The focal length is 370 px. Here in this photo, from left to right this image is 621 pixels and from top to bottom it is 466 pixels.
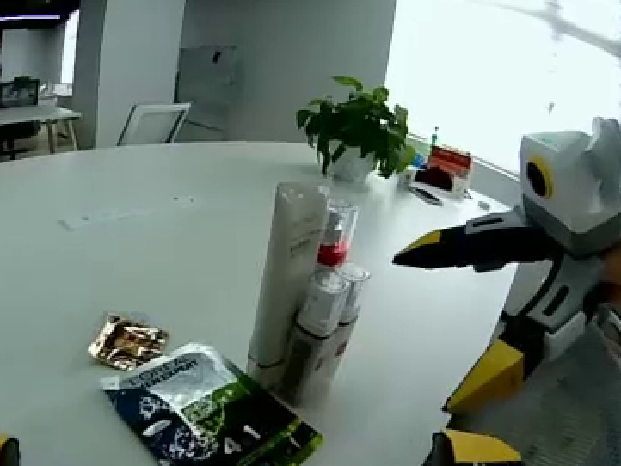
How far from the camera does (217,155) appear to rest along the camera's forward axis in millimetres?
1184

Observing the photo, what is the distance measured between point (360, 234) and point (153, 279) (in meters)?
0.437

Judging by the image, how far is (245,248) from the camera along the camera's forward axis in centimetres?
55.8

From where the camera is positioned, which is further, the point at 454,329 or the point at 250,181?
the point at 250,181

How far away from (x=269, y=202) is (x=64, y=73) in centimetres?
628.5

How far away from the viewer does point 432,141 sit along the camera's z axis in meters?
1.758

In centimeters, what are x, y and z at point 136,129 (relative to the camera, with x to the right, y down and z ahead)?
(-62.5, -40.4, 121.1)

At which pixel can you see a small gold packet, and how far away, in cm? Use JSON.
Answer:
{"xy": [128, 341], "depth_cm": 30.5}

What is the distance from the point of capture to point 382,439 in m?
0.279

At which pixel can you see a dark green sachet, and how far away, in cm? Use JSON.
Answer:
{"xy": [210, 427], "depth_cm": 24.4}

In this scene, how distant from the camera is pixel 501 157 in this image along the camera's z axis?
220.9cm

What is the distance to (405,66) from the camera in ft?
8.037

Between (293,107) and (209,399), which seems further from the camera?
(293,107)

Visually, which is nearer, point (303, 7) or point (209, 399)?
point (209, 399)

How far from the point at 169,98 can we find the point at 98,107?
2.236ft

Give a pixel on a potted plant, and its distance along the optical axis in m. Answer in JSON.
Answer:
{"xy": [360, 129], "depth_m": 1.067}

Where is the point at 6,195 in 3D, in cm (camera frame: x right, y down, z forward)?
(-62.4, -10.2, 56.3)

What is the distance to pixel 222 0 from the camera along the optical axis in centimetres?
310.5

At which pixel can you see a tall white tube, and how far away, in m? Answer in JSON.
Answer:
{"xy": [286, 275], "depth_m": 0.254}

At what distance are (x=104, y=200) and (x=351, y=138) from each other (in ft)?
2.374

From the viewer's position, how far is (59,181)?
2.267 feet
